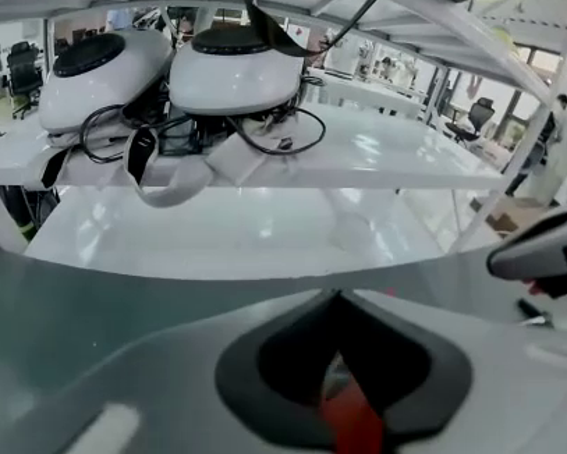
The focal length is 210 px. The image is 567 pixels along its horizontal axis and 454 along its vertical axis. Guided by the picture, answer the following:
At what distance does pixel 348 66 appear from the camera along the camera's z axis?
116.7cm

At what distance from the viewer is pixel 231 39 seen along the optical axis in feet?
0.985

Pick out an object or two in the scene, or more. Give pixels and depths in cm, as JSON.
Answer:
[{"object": "white shelf rack", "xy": [354, 162], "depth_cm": 43.7}]

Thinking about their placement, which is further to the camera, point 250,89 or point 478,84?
point 478,84

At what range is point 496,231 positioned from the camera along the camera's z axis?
1228mm

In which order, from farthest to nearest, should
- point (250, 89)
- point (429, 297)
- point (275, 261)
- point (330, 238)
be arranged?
1. point (330, 238)
2. point (275, 261)
3. point (429, 297)
4. point (250, 89)

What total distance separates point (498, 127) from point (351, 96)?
4.072m

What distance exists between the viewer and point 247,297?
56.7 centimetres

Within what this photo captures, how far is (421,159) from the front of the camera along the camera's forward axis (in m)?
0.499

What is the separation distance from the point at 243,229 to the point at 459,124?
13.047 ft

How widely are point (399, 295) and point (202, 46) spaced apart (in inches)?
31.51

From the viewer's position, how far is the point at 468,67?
0.502 m

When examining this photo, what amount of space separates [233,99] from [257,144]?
8.7 centimetres

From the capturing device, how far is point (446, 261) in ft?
2.253

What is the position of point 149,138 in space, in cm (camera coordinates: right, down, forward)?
(-27.0, -16.0, 37.2)

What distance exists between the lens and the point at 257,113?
14.93 inches

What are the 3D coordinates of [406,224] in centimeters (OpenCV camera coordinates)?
(63.4, 0.7, 98.4)

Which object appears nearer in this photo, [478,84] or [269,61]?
[269,61]
